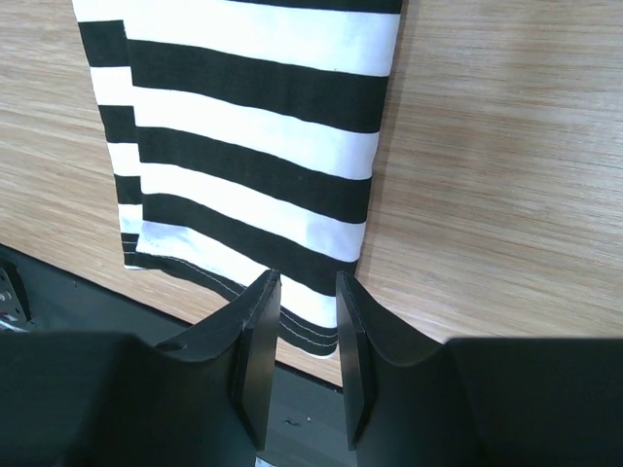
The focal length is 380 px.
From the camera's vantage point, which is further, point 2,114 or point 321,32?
point 2,114

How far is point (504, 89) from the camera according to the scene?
0.401 ft

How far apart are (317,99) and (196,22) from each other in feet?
0.198

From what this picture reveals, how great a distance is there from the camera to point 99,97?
0.195 metres

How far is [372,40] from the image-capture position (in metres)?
0.122

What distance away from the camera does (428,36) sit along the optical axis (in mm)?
125

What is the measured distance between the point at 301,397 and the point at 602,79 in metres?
0.220

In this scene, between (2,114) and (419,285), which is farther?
(2,114)

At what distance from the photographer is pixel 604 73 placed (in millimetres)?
110

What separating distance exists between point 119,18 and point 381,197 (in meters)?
0.141

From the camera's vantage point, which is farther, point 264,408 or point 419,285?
point 419,285

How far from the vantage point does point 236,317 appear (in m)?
0.094

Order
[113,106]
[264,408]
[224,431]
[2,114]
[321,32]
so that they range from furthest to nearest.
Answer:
[2,114]
[113,106]
[321,32]
[264,408]
[224,431]

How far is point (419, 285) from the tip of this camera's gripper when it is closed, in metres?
0.054

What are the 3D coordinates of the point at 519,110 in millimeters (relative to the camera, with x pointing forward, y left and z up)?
(123, -67, 40)

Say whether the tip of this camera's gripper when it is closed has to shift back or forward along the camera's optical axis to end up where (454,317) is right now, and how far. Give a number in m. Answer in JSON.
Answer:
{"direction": "forward", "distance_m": 0.019}

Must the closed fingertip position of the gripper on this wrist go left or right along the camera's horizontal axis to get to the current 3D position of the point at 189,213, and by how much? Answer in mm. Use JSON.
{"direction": "left", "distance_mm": 64}

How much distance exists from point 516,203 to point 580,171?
0.021m

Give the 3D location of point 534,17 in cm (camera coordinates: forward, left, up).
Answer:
(11.1, -6.5, 6.4)

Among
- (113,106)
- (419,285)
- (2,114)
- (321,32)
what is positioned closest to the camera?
(321,32)

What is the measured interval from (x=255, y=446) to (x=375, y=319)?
0.042 meters

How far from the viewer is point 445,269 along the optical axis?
15.9 cm

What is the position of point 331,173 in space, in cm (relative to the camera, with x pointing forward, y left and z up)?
(15.1, -0.7, 2.3)

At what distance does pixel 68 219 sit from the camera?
0.902ft

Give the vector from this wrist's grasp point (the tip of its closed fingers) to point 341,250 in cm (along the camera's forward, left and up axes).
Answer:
(1.5, -1.5, 1.0)

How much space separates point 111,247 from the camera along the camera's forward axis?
26.6cm

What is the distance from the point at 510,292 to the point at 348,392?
0.295 ft
